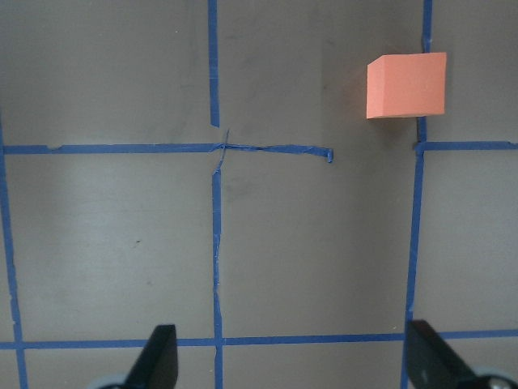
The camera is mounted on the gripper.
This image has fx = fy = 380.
Prompt: How far does the hand need to go straight ahead to be even with the orange block near (x=406, y=85) (millimetres)? Leave out the unit.
Response: 222

Prompt: Figure out whether the orange block near (x=406, y=85) lies left or right of the hand.
Response: right

